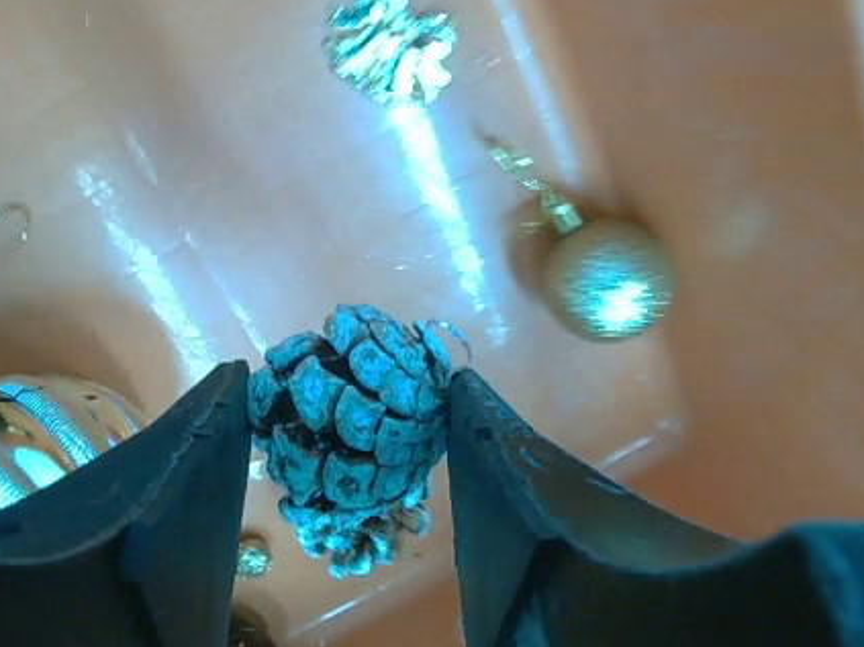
Along its longest axis, how long is the pine cone @ column 346, row 403?
A: 9.9 cm
B: 4.7 cm
B
The gold ball @ column 609, row 282: how wide?
A: 1.4 cm
B: 3.5 cm
C: 2.2 cm
D: 0.8 cm
B
Edge to edge, how wide is the pine cone @ column 346, row 403?
A: 2.4 cm
B: 1.2 cm
A
